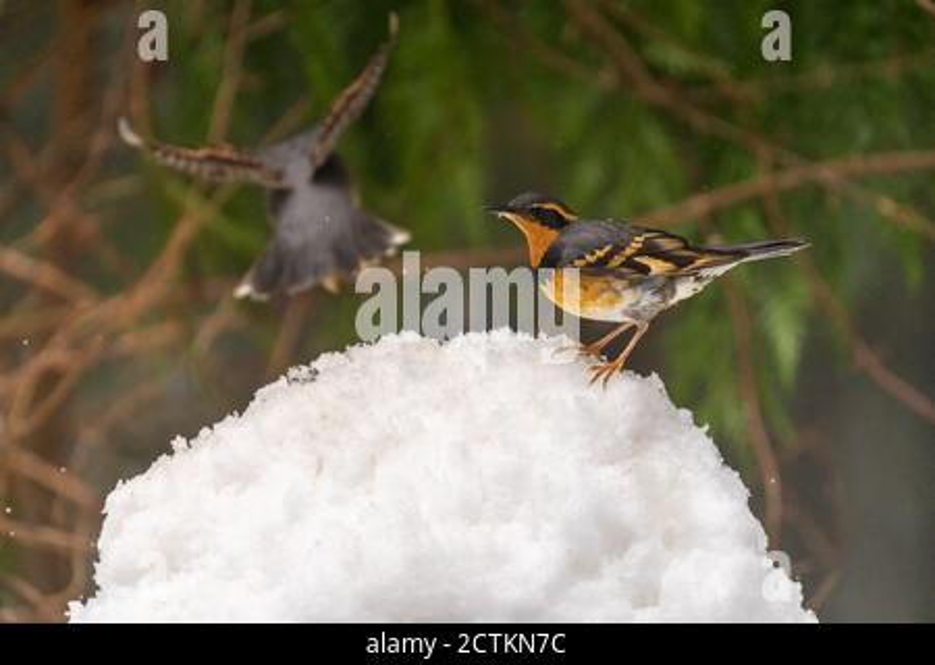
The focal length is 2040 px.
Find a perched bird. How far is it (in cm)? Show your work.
Position in the image: (618, 269)
Edge pixels: (493, 210), (800, 248)
Apparent size = √((800 − 493)² + (248 − 210)²) = 309 px
Physical size ≈ 22.0 cm
Distance from the camera = focal length × physical size ÷ apparent size = 2040 × 22.0 ÷ 309 = 145.2 cm
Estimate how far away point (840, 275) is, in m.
2.02
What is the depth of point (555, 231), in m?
1.47
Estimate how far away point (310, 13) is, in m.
2.15
